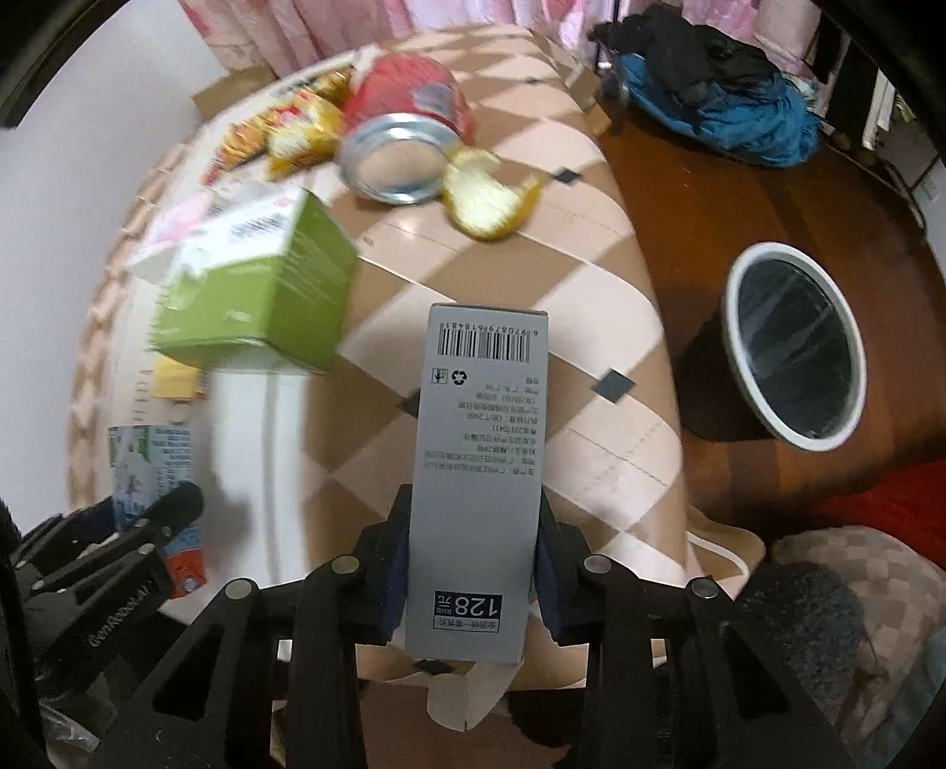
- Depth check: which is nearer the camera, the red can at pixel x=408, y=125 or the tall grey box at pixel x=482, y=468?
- The tall grey box
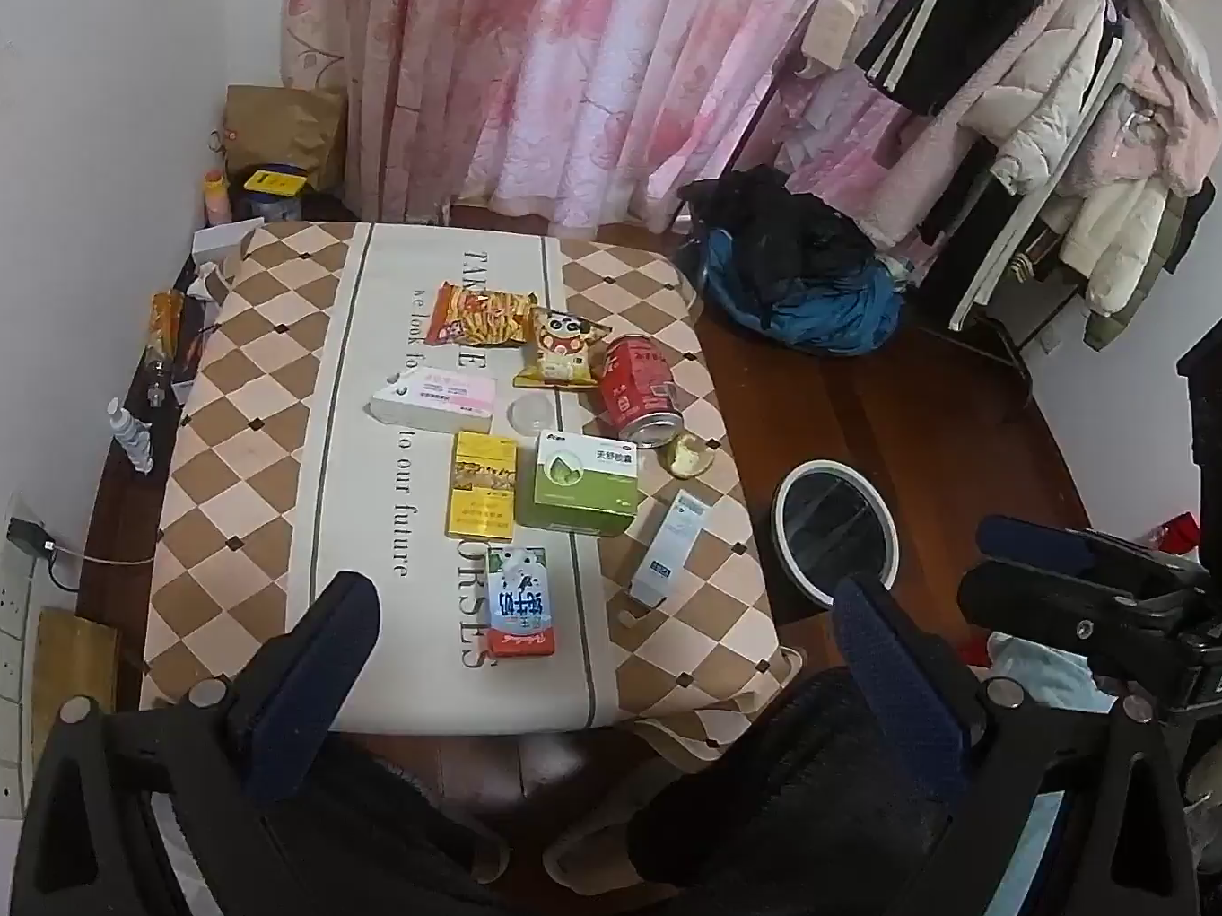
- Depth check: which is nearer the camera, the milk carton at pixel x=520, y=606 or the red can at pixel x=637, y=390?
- The milk carton
